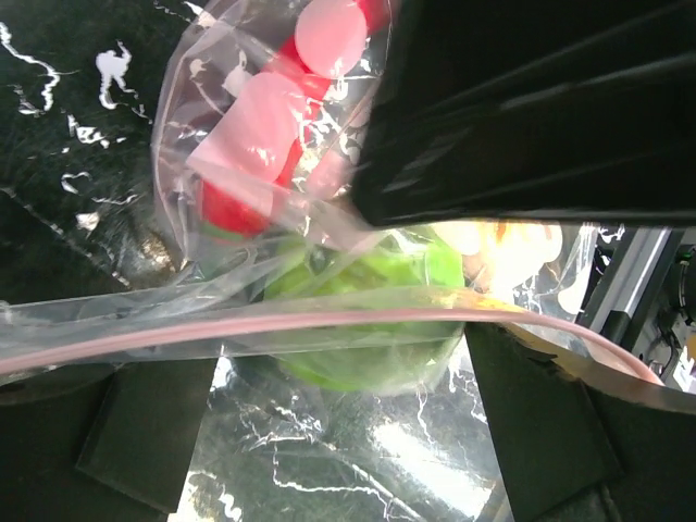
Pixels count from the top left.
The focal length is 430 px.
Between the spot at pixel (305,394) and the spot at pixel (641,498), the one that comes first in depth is the spot at pixel (641,498).
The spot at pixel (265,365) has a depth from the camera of 18.1 cm.
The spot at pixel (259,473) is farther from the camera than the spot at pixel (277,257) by 4.3 cm.
